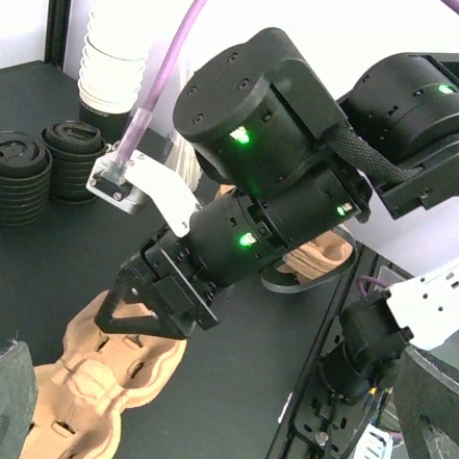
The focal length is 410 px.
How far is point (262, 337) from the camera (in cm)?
53.5
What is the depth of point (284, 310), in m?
0.580
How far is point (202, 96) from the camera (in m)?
0.202
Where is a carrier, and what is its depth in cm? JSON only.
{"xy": [103, 378], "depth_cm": 35.7}
